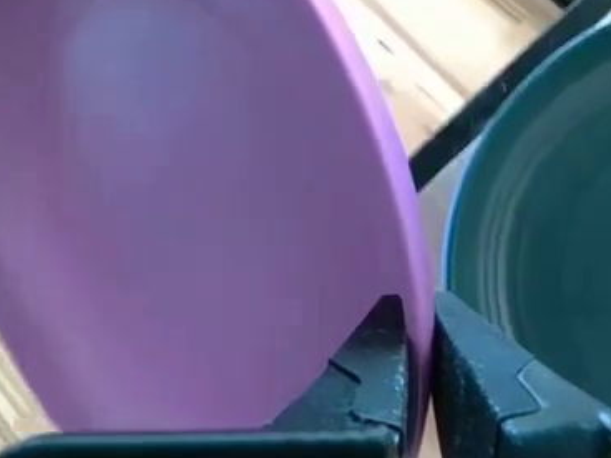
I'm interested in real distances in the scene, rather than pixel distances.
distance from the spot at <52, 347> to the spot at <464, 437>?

148 mm.

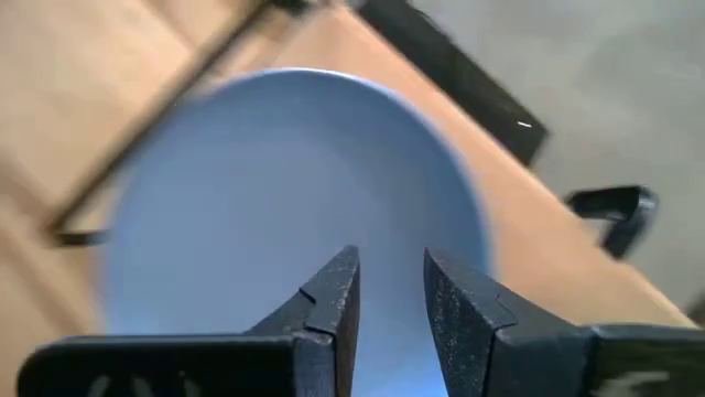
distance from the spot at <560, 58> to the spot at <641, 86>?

266 mm.

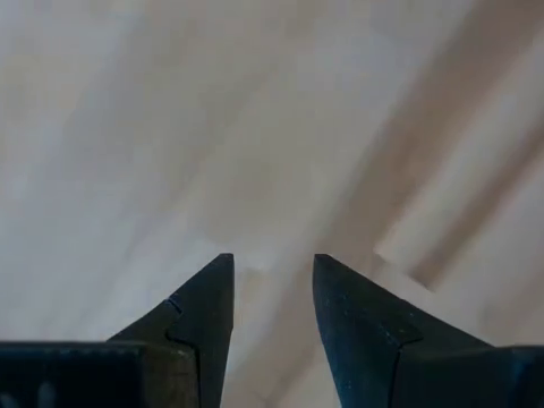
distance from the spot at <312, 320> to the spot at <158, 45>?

172 mm.

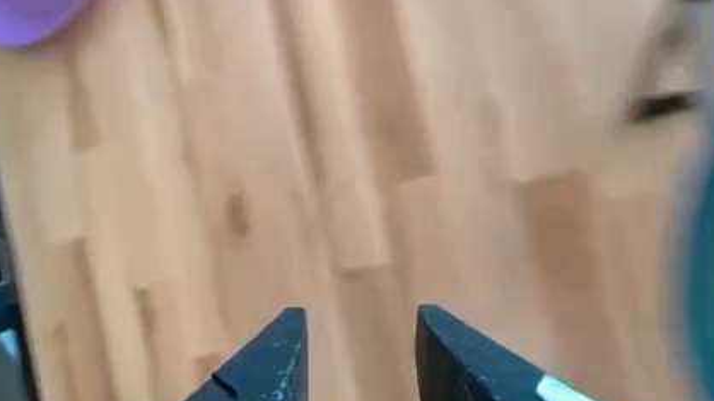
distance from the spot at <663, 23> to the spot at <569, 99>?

61 mm.

